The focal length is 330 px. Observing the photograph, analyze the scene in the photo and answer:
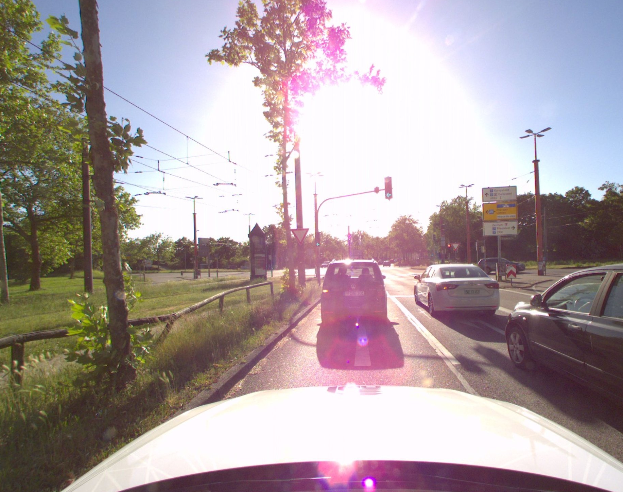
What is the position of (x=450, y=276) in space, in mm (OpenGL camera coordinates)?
(3739, -813, -8407)

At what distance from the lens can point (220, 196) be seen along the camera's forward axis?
77.8ft

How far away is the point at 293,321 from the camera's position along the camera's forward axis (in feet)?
26.2

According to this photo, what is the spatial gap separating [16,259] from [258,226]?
1136 inches

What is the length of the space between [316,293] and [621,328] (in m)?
11.9

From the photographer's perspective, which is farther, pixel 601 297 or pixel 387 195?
pixel 387 195

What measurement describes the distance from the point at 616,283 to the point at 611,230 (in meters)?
74.2

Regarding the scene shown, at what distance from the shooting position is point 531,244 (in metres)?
66.3

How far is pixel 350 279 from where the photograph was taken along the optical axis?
9.99m

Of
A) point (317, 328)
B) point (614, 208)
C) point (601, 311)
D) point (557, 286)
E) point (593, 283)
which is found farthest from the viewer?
point (614, 208)

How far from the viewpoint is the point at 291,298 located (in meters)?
10.1

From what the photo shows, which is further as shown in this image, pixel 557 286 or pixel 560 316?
pixel 557 286

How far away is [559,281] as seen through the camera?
11.8 feet

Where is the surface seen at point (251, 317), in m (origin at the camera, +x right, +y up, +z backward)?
(-1.32, -1.62, -7.69)

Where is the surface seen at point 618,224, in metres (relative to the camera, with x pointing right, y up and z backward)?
(57.58, 4.13, -55.70)

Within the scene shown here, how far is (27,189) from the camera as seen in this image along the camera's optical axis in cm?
2762

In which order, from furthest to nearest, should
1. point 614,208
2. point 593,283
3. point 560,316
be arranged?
point 614,208, point 560,316, point 593,283

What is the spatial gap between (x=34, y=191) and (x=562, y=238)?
71.8 metres

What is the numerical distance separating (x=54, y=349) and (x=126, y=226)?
27851 millimetres

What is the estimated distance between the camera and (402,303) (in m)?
11.8

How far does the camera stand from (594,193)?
60395mm

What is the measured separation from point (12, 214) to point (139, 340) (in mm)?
35520

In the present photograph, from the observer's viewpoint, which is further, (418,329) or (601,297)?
(418,329)
